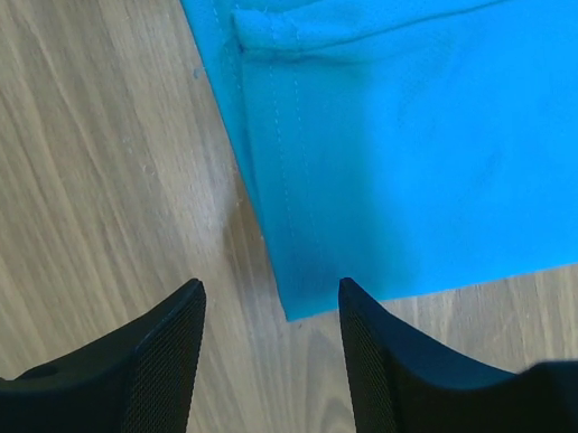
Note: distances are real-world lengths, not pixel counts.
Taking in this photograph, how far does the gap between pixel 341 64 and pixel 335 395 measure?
0.442 feet

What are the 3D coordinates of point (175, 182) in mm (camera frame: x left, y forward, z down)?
(41, 160, -12)

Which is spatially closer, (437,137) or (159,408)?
(159,408)

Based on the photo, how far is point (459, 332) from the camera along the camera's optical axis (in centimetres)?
17.5

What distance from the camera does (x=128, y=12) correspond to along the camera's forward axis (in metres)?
0.142

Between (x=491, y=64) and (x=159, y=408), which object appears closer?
(x=159, y=408)

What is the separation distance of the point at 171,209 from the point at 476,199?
0.109m

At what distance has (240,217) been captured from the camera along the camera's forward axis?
164 millimetres

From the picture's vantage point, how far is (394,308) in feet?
0.567

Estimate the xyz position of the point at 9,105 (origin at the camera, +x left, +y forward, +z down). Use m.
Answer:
(0.098, 0.155, -0.039)

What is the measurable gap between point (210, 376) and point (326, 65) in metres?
0.135

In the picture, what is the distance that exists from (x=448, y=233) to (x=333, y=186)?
0.045m

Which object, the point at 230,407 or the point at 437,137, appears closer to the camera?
the point at 437,137

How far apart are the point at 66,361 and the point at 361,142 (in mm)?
109

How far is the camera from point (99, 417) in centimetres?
6.6

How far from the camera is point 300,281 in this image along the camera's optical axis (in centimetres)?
16.9

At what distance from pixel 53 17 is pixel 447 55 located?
0.416 ft

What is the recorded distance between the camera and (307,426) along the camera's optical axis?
19.6cm

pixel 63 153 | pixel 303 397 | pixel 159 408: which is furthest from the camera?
pixel 303 397

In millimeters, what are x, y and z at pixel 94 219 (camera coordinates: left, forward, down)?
(74, 167, 1)

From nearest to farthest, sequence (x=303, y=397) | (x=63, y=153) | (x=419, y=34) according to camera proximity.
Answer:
(x=419, y=34) → (x=63, y=153) → (x=303, y=397)

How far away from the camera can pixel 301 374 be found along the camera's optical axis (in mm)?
186

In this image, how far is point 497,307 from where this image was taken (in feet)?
0.559
